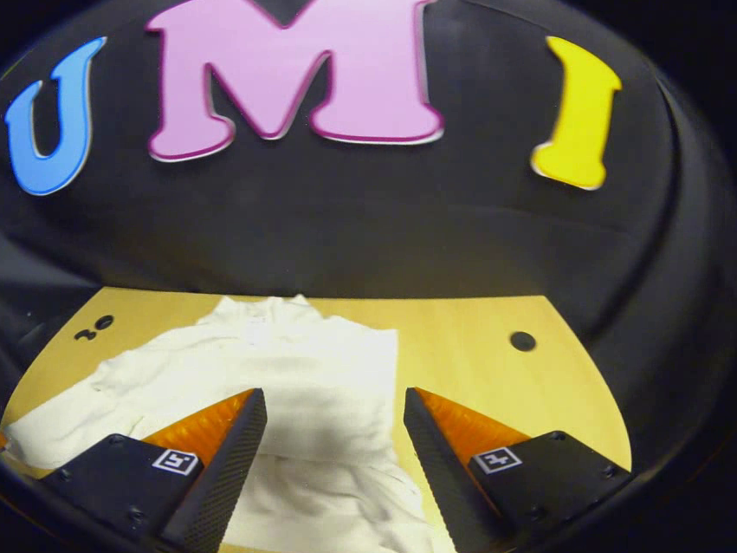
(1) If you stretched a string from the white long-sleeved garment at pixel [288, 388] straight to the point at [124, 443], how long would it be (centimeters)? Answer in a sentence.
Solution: A string stretched from the white long-sleeved garment at pixel [288, 388] to the point at [124, 443] would measure 30.0 centimeters.
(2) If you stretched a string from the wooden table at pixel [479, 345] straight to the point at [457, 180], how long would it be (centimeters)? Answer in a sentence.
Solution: A string stretched from the wooden table at pixel [479, 345] to the point at [457, 180] would measure 30.1 centimeters.
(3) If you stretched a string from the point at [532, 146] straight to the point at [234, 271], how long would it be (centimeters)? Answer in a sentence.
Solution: A string stretched from the point at [532, 146] to the point at [234, 271] would measure 55.1 centimeters.
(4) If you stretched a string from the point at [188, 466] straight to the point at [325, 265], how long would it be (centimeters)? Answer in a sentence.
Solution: A string stretched from the point at [188, 466] to the point at [325, 265] would measure 42.0 centimeters.
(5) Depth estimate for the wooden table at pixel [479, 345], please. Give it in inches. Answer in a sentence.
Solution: The depth of the wooden table at pixel [479, 345] is 17.3 inches.
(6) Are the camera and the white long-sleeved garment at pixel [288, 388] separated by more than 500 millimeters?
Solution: No
